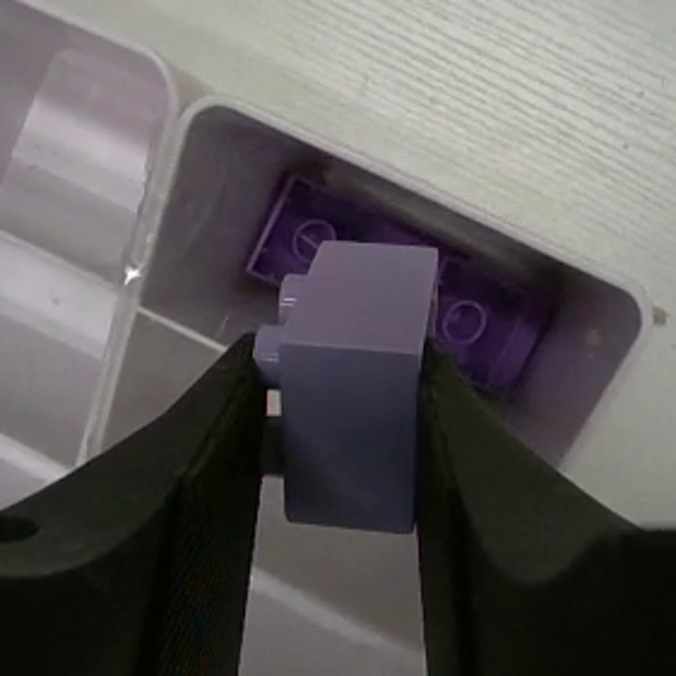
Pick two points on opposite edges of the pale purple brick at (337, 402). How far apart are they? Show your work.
Real span ≈ 4.8 cm
Edge pixels: (326, 525), (352, 240)
Apparent span = √((352 - 326)² + (525 - 240)²) = 286 px
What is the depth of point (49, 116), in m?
0.32
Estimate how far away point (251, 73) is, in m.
0.31
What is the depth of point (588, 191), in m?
0.30
